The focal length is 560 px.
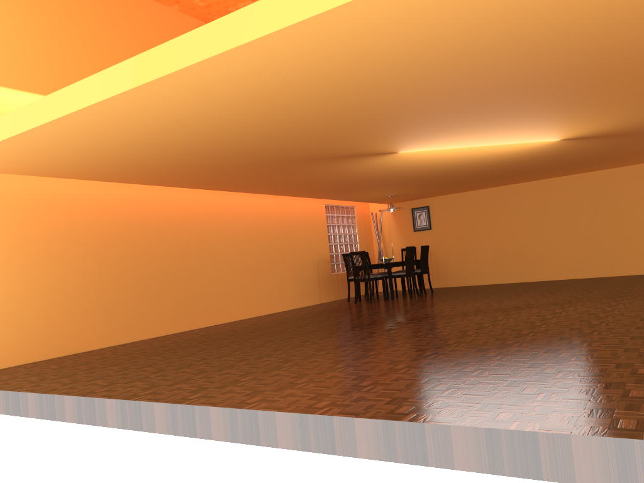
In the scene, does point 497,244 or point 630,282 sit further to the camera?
point 497,244

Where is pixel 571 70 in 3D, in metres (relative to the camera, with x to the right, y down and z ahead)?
(1.58, -1.08, 3.53)

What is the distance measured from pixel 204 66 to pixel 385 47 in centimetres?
92

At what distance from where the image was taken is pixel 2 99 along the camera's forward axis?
533cm

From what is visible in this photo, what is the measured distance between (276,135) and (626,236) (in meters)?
6.79

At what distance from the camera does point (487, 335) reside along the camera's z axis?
4.16m

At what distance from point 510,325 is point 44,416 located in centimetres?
350

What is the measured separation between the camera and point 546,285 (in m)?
8.50

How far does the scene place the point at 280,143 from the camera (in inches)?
188

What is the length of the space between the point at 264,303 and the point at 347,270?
1.69m

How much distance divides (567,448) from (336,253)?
27.1 feet

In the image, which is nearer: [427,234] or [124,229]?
[124,229]

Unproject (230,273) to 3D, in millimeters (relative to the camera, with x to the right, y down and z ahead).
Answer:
(-1264, 447, 7704)

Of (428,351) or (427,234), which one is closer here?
(428,351)

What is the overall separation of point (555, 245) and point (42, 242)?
25.3 ft

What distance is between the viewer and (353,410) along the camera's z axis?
8.01 feet

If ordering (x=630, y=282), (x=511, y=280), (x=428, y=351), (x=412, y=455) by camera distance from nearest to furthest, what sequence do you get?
(x=412, y=455) < (x=428, y=351) < (x=630, y=282) < (x=511, y=280)

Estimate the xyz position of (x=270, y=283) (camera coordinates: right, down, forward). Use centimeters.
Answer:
(-78, 64, 840)

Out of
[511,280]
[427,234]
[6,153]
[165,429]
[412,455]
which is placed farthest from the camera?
[427,234]

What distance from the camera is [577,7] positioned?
2.58m

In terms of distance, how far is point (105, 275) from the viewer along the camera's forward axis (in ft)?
19.9

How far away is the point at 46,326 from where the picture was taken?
546 centimetres

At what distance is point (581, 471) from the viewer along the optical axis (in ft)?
6.07
